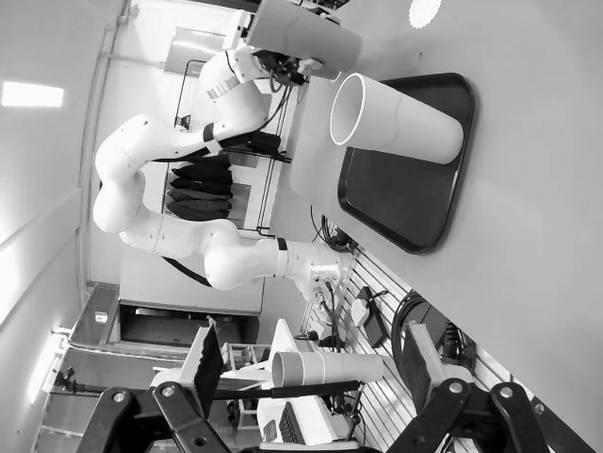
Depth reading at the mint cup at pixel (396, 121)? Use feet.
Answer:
1.2 ft
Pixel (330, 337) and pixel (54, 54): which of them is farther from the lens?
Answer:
pixel (54, 54)
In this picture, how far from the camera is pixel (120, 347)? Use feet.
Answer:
11.8 ft
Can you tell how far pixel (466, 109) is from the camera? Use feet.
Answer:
1.3 ft
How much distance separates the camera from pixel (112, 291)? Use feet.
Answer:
15.4 ft
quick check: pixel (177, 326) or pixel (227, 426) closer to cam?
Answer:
pixel (227, 426)
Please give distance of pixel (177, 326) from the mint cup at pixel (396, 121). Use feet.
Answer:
17.6 ft
